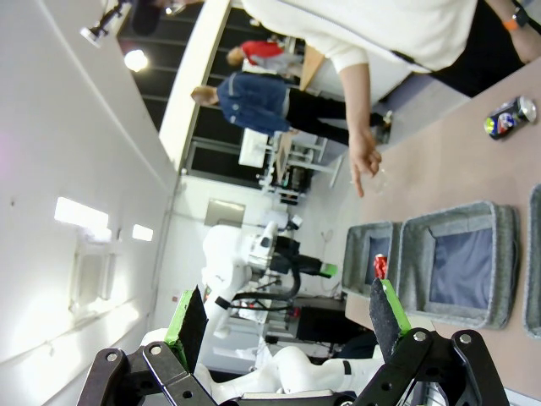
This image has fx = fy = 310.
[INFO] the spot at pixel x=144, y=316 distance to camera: 482.2 cm.
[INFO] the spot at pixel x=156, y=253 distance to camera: 539.9 cm.
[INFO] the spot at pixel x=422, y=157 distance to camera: 79.7 cm.
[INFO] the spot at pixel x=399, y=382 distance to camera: 7.8 cm.
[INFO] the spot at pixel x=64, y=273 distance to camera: 211.9 cm.
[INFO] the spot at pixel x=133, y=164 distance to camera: 352.6 cm.
